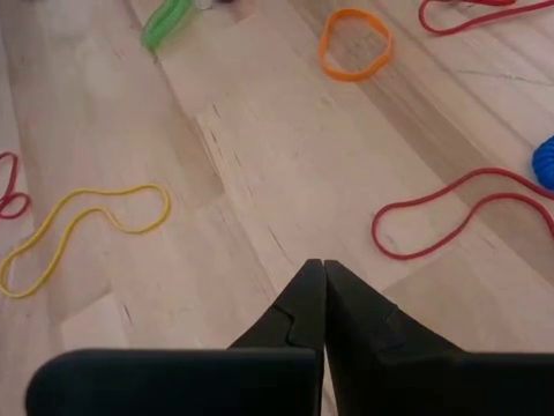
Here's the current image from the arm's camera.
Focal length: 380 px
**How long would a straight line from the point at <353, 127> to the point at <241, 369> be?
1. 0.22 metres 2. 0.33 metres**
1

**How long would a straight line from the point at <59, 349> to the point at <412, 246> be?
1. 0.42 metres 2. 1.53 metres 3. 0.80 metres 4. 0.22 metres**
4

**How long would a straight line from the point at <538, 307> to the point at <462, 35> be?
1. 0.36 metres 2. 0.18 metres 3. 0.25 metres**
2

